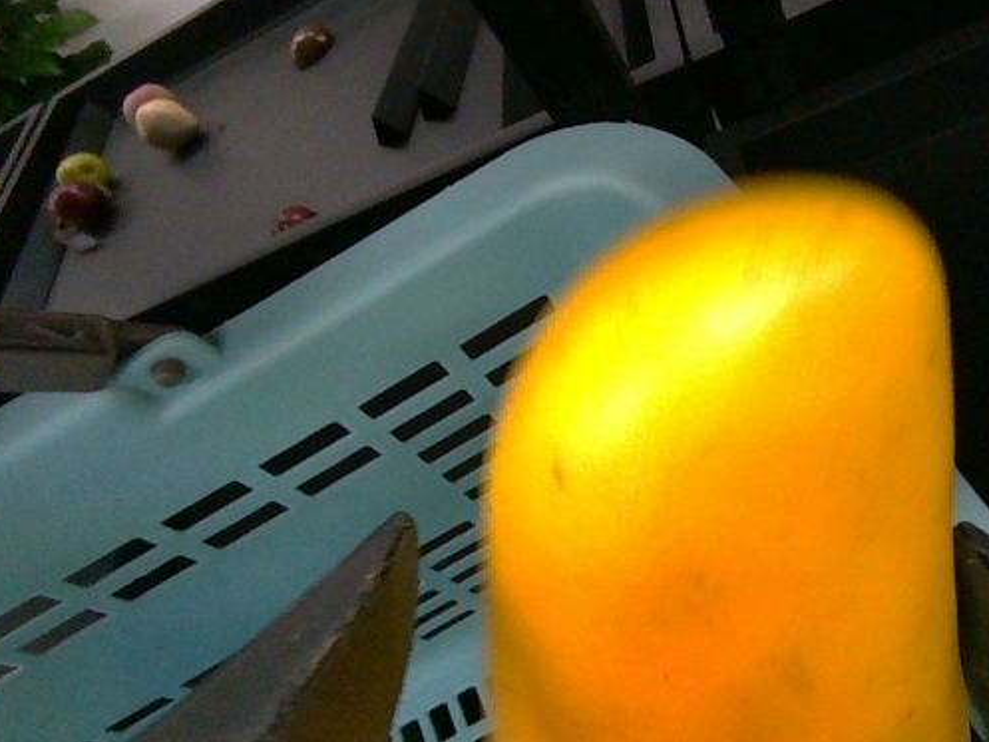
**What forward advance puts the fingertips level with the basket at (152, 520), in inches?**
2.9 in

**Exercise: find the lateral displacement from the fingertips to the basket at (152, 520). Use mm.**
122 mm to the left

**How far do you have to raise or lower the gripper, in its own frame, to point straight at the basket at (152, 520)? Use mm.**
61 mm down

